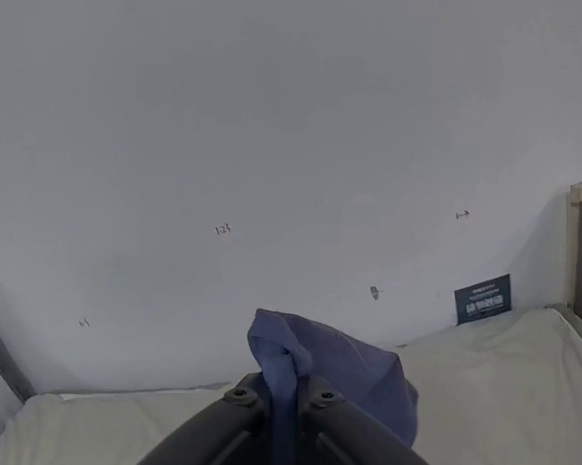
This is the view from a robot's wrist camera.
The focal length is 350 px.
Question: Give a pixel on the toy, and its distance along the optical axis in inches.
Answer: I can't tell, because I don't see any toy.

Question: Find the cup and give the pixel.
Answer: I'd need a view that shows the cup, and this one doesn't.

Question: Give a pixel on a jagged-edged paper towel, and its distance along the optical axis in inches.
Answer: This photo doesn't show any jagged-edged paper towel.

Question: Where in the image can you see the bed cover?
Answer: (523,389)

